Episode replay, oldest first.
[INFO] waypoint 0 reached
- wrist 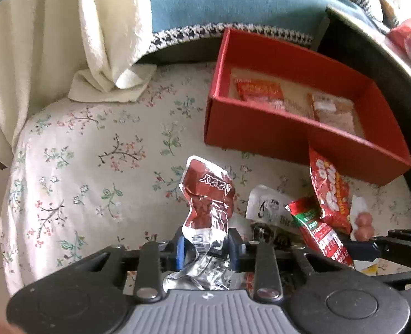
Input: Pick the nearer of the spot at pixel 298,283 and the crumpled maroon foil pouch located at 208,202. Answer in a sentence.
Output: That would be the spot at pixel 298,283.
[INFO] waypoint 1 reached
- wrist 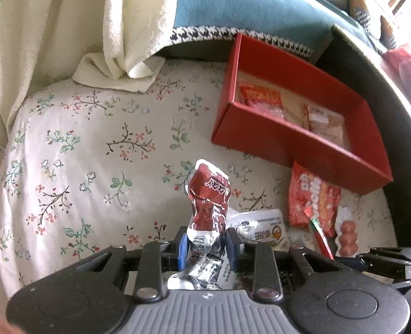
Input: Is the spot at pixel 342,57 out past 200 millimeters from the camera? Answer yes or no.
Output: Yes
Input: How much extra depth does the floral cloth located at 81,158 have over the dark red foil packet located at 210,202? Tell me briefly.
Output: Around 57 millimeters deeper.
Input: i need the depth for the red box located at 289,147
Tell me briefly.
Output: Somewhere near 222 millimeters.
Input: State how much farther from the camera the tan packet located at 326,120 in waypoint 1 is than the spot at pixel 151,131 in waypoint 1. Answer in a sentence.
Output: It's 64 millimeters deeper.
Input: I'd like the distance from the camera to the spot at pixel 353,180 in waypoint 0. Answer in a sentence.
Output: It's 234 millimeters away.
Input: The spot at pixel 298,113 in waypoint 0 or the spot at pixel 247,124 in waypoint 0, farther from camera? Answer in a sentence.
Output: The spot at pixel 298,113 in waypoint 0 is the more distant one.
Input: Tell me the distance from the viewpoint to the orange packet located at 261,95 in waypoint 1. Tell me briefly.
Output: Looks like 299 millimeters.
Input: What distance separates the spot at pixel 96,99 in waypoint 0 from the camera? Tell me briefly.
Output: 253 millimeters or so.
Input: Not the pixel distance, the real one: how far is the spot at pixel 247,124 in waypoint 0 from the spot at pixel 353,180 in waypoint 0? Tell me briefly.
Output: Estimated: 179 millimeters.
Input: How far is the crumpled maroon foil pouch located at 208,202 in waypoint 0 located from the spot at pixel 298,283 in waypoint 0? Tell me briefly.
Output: 82 millimeters or so.
